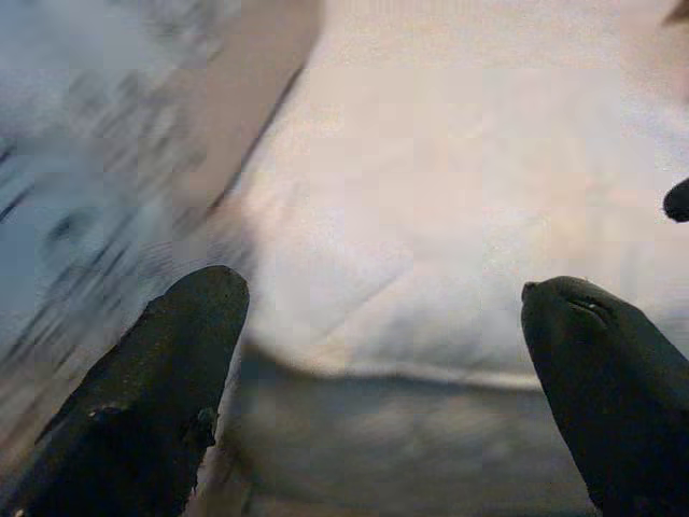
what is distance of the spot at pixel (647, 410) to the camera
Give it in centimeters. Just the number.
6.3
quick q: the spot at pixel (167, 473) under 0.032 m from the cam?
no
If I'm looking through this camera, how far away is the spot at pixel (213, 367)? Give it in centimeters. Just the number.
8.1
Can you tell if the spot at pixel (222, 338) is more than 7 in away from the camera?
no
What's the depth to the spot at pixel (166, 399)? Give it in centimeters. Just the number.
6.6
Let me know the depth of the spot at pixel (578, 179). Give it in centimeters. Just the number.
35.4
